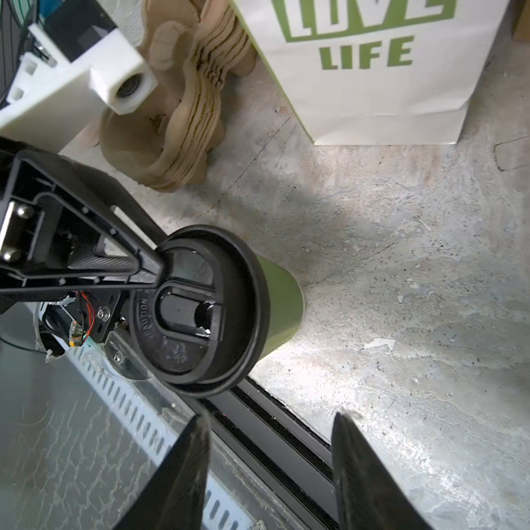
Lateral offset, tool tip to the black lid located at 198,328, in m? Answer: Left 0.033 m
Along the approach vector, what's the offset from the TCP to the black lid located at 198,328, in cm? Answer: 5.8 cm
